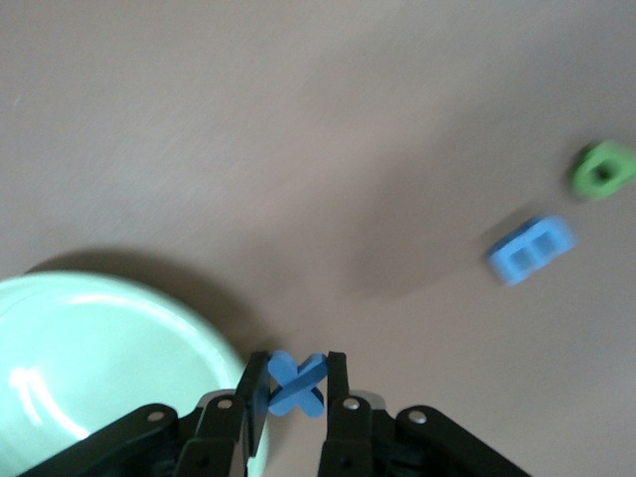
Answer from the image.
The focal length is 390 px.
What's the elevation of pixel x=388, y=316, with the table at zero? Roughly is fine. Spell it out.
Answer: zero millimetres
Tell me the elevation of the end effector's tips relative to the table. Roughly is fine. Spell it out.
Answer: sixty-five millimetres
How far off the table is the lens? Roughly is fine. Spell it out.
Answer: two hundred three millimetres
